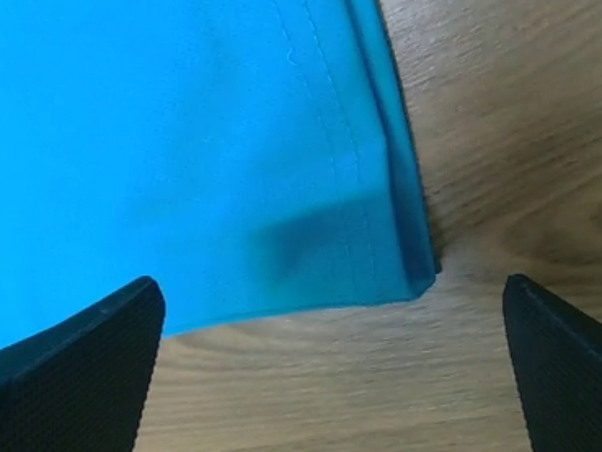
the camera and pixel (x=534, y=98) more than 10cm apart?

Yes.

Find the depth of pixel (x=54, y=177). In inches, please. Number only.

7.9

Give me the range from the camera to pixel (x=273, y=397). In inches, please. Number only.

7.8

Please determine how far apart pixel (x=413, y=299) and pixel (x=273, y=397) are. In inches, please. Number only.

2.4

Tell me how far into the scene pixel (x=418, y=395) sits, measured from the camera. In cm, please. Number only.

17.7

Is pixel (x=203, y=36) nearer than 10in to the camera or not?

Yes.

